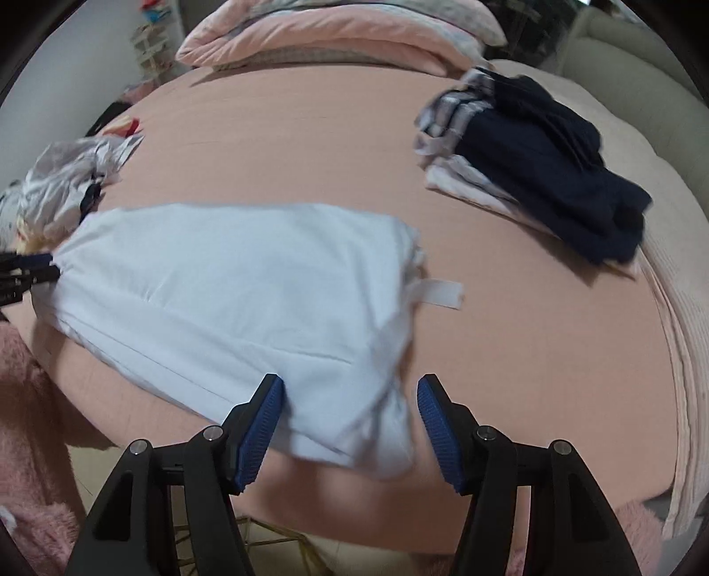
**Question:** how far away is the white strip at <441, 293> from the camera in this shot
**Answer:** 0.184 m from the camera.

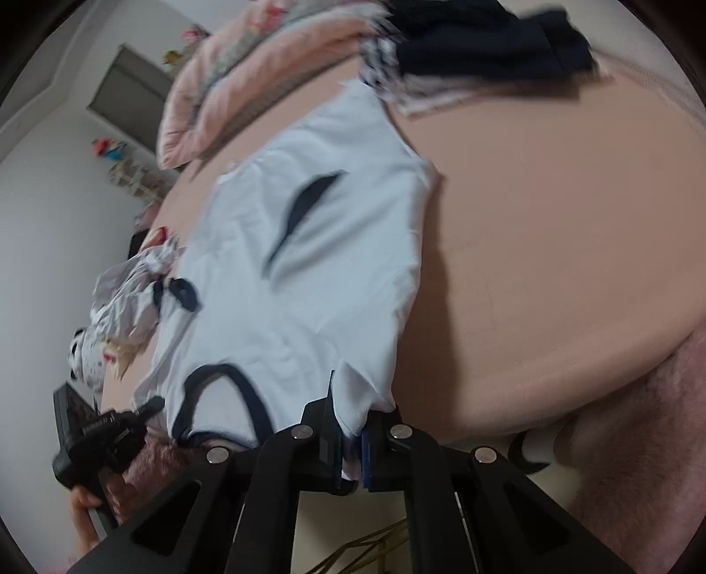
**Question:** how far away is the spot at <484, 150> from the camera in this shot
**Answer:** 0.159 m from the camera.

